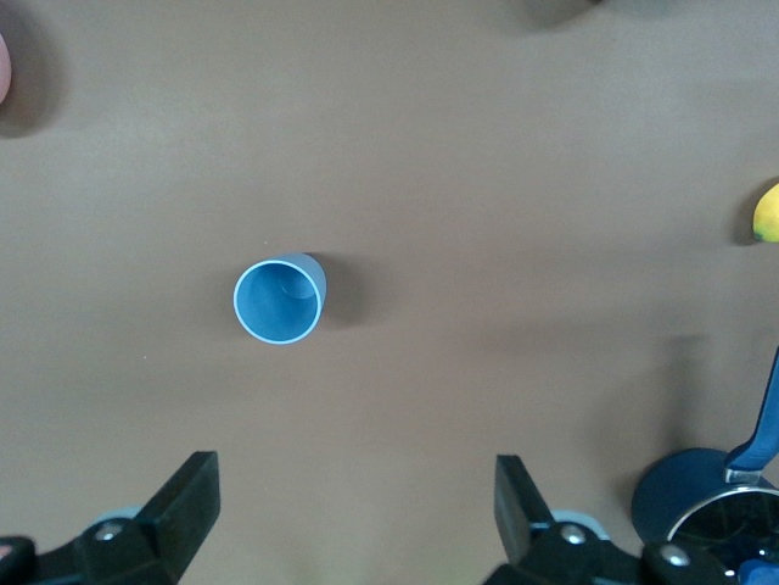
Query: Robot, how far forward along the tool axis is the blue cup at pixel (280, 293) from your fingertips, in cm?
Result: Approx. 36.0 cm
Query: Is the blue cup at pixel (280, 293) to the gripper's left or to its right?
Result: Left
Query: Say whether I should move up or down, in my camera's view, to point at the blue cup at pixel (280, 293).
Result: Up
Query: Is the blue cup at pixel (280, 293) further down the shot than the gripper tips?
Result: No
